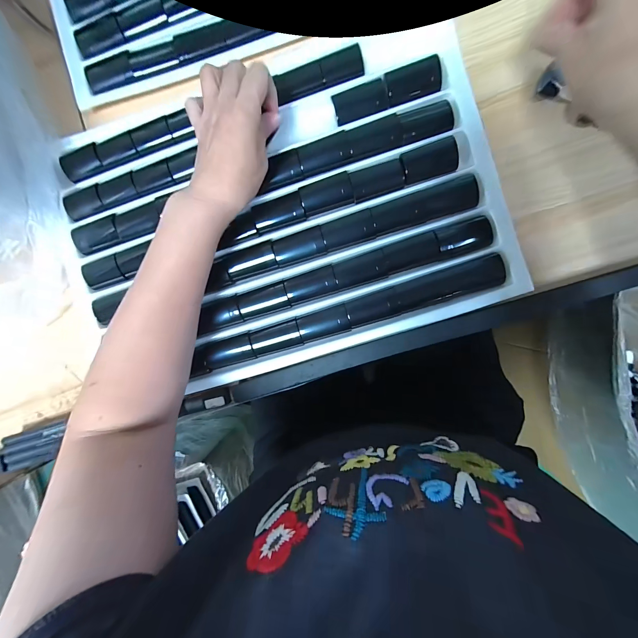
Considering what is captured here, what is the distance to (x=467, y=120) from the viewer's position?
0.297 m

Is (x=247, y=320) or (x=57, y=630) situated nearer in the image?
(x=57, y=630)

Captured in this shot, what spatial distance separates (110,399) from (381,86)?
41.1 centimetres

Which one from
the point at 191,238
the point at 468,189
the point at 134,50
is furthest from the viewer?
the point at 134,50

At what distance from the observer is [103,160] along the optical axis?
330mm

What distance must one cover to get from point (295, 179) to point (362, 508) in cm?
32.0

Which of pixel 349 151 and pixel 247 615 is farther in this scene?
pixel 349 151

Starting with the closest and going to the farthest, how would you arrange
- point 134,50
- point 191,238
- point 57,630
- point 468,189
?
point 57,630, point 191,238, point 468,189, point 134,50

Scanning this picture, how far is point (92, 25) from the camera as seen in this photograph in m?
0.327

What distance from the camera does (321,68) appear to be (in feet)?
1.001

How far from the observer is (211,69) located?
25.9 cm

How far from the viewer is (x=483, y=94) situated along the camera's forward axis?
0.328 metres

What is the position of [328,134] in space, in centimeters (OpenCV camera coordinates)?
(1.1, -20.4, 30.5)

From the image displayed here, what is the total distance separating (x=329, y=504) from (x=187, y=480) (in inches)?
19.51

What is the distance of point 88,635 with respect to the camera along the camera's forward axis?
0.140 metres

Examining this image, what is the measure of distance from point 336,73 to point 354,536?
44.2 cm

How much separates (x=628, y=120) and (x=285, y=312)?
0.310 m

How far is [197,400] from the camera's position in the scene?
32.7cm

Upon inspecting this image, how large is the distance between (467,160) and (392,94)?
0.110 m

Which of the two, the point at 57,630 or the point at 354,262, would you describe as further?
the point at 354,262

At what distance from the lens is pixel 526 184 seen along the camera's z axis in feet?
1.035

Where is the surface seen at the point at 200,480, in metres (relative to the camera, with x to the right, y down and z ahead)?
(-0.247, 0.335, 0.572)

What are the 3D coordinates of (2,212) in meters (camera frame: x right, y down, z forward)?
(-0.333, -0.112, 0.289)
